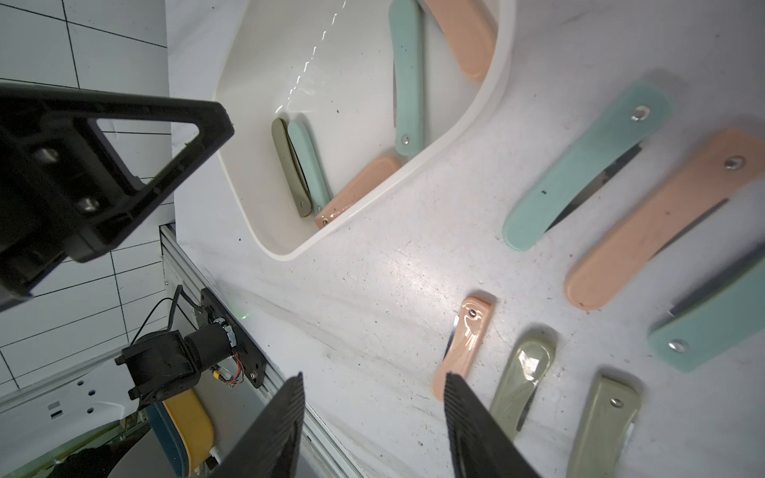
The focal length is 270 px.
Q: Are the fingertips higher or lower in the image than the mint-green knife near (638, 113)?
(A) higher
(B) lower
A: (B)
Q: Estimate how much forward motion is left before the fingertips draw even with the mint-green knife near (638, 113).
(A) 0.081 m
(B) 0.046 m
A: (A)
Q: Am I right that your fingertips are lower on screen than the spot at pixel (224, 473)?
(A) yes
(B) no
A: (B)
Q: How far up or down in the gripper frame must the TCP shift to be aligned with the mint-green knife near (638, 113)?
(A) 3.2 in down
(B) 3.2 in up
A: (B)
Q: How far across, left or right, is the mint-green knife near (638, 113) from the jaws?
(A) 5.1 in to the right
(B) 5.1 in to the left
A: (A)
